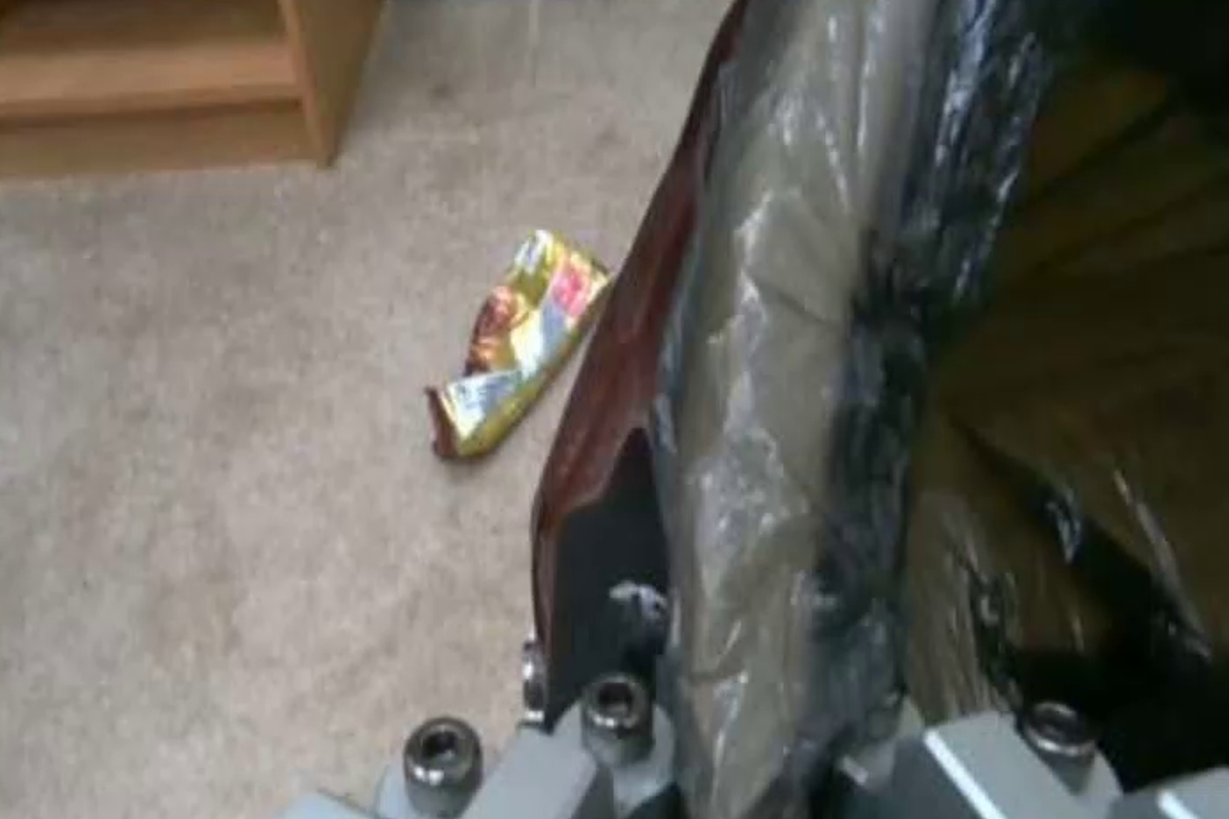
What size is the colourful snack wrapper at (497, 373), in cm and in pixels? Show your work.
Actual span ≈ 18.2 cm
Endpoints: (443, 455), (578, 251)
Span in the image = √((578 - 443)² + (455 - 251)²) = 245 px
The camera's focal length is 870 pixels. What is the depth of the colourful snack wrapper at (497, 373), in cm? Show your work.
Depth = focal length × actual span / span in the image = 870 × 18.2 / 245 = 64.6 cm
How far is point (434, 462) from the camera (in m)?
0.613
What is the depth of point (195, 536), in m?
0.585
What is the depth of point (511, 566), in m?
0.558
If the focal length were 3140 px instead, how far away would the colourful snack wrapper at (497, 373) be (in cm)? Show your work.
Depth = focal length × actual span / span in the image = 3140 × 18.2 / 245 = 233.3 cm
